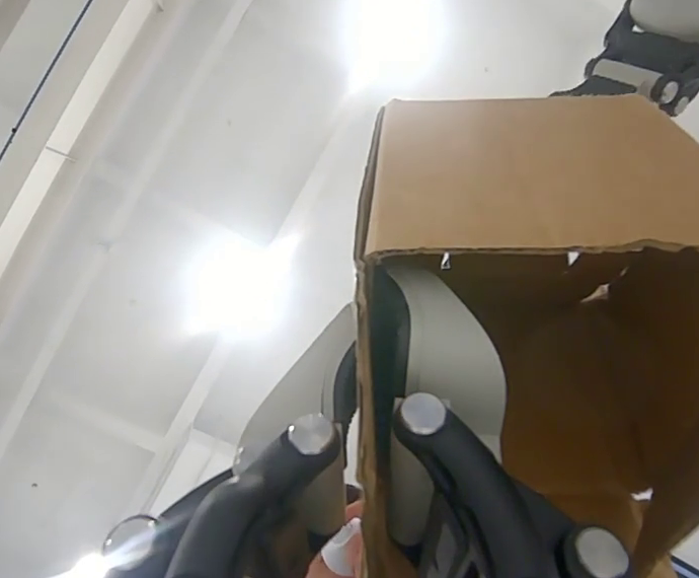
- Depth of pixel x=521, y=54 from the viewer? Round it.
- The depth of pixel x=521, y=54 is 363 centimeters.
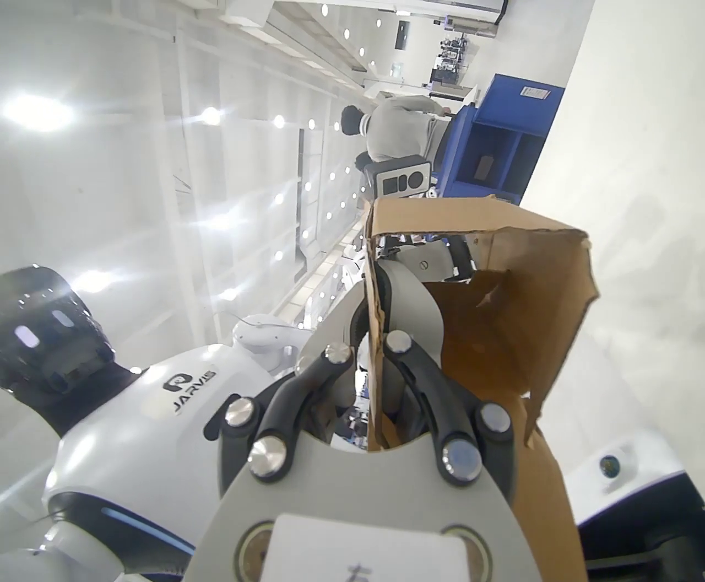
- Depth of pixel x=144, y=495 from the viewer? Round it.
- The depth of pixel x=144, y=495 is 25 centimeters.
